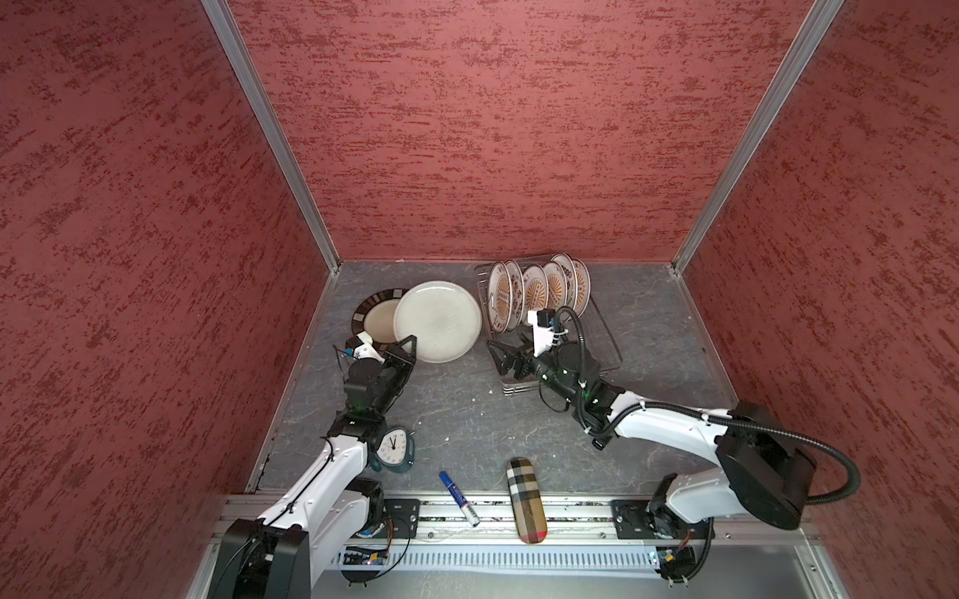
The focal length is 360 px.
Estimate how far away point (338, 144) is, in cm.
95.5
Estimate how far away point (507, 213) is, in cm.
112.4
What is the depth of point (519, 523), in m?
0.73
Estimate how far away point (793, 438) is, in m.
0.41
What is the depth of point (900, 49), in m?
0.61
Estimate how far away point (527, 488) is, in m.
0.76
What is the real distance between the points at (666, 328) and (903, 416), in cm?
52.0
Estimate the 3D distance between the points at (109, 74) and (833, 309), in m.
1.30
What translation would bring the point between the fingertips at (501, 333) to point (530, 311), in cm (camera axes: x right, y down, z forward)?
5.4, -5.1, -8.4
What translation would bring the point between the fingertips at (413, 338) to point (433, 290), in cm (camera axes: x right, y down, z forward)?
3.9, -11.1, 4.8
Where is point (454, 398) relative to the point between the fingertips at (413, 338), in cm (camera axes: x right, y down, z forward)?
8.6, 16.5, 9.0
